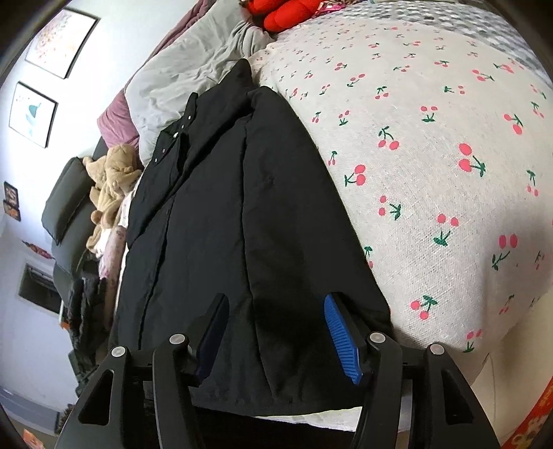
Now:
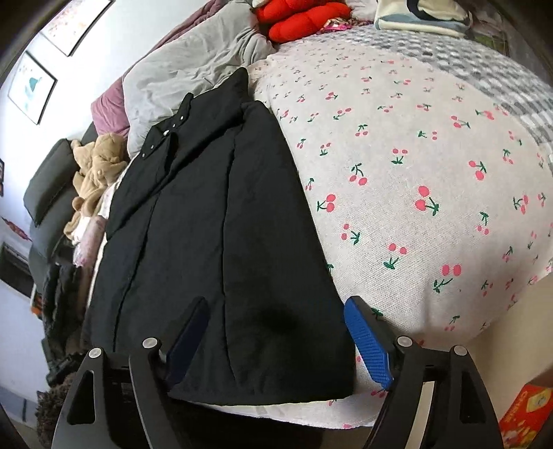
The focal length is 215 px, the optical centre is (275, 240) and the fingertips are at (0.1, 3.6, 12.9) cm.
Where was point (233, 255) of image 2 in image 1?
[256, 249]
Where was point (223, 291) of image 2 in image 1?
[249, 289]
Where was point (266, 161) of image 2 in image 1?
[280, 144]
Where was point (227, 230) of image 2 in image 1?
[246, 222]
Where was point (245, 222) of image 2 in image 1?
[265, 210]
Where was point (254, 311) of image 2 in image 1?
[285, 310]
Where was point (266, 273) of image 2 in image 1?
[293, 266]
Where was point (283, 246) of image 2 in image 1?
[311, 232]
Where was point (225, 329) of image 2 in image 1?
[256, 332]
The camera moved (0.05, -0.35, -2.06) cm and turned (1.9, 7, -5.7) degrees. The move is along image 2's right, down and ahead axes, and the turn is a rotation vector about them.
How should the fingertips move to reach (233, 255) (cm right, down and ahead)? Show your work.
Same point in image 1: (256, 249)
Lens distortion: small
With the camera's turn undone = (256, 249) rotated by (-1.9, -7, 5.7) degrees = (228, 253)
Disparity in x = 228 - 233 = -5 px, too small to triangulate
Depth by eye ~ 16.4 cm
Right of the camera = (x - centre x) * depth / focal length = (233 - 275) * 16.4 / 215 = -3.2 cm
Down from the camera = (y - centre y) * depth / focal length = (255 - 240) * 16.4 / 215 = 1.1 cm
From the fingertips = (right, down, depth) - fingertips = (-3.2, 1.1, 16.4) - (0.1, 3.6, 12.9) = (-3.3, -2.5, 3.5) cm
If I closed now, would that point be between the fingertips? no
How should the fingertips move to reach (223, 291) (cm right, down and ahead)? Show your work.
Same point in image 1: (249, 289)
Lens distortion: small
With the camera's turn undone = (249, 289) rotated by (-1.9, -7, 5.7) degrees = (216, 294)
Disparity in x = 216 - 223 = -7 px, too small to triangulate
Depth by eye ~ 15.6 cm
Right of the camera ~ -3.9 cm
Down from the camera ~ 3.8 cm
From the fingertips = (right, down, depth) - fingertips = (-3.9, 3.8, 15.6) - (0.1, 3.6, 12.9) = (-4.0, 0.2, 2.7) cm
If I closed now, would that point be between the fingertips? no
